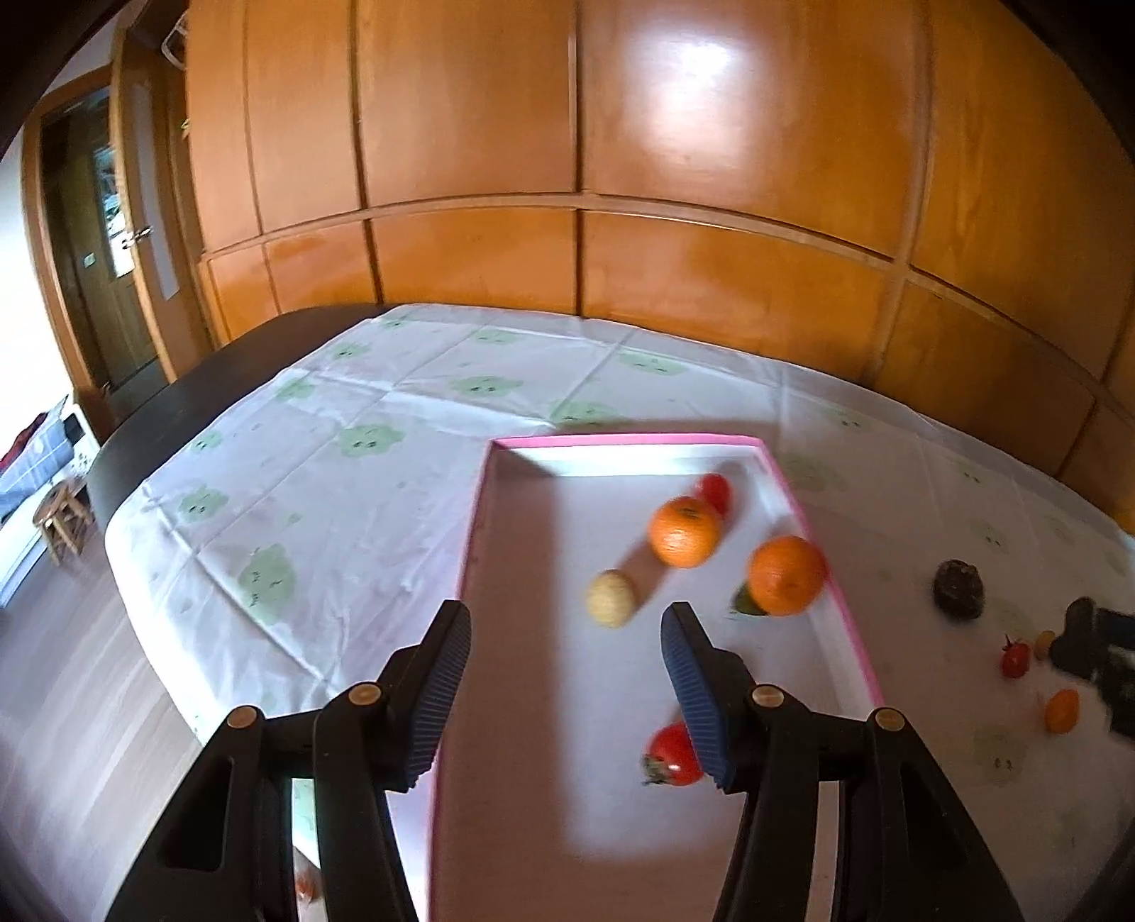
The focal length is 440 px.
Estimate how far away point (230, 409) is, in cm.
40.2
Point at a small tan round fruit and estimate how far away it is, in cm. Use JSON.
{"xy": [612, 603], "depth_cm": 19.7}
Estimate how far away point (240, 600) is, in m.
0.215
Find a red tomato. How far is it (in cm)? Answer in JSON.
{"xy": [672, 760], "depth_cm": 13.9}
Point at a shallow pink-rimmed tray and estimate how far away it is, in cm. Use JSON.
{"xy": [550, 827], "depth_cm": 13.7}
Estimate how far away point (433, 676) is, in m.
0.083
